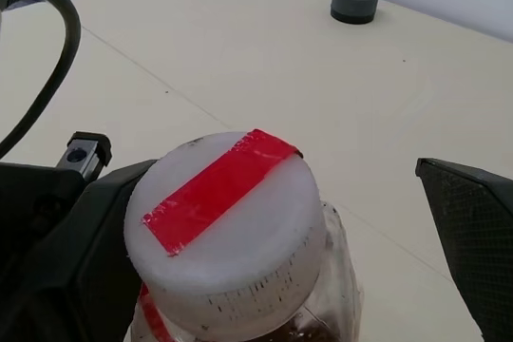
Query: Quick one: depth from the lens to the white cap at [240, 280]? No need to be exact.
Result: 6 centimeters
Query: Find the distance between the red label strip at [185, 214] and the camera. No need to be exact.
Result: 7 centimeters
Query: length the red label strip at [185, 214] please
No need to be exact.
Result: 3 centimeters
